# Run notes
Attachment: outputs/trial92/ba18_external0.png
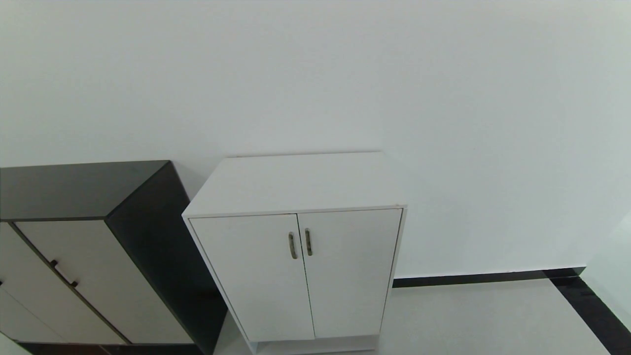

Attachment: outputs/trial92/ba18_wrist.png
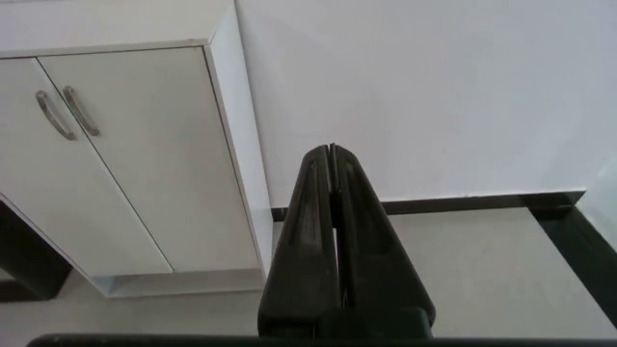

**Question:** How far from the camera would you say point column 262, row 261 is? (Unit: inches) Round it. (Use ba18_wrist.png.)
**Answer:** 38 in.

